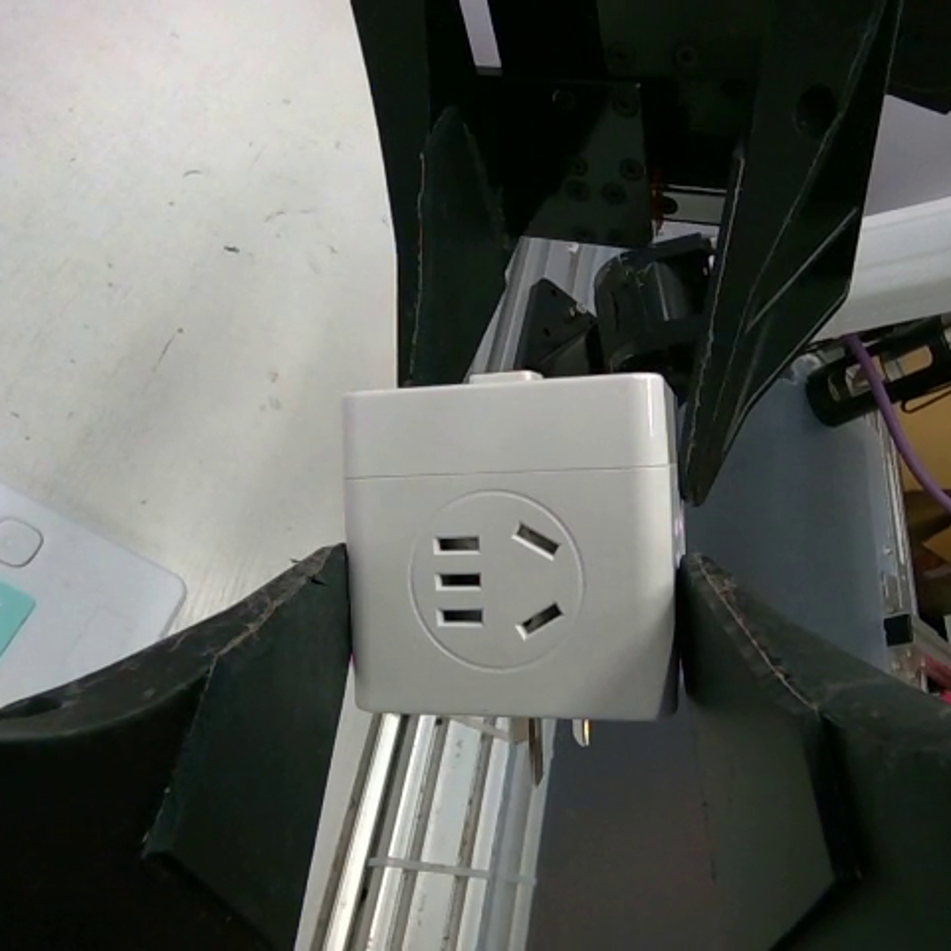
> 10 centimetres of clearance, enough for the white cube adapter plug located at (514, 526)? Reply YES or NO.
YES
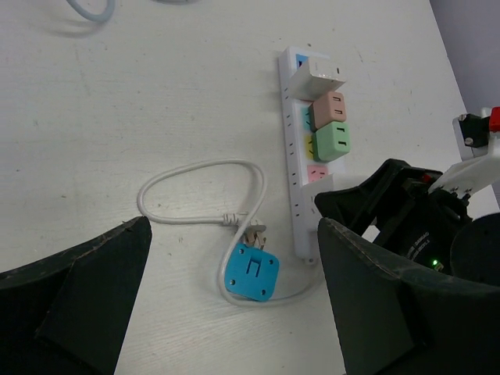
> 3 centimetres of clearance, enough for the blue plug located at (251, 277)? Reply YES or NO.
NO
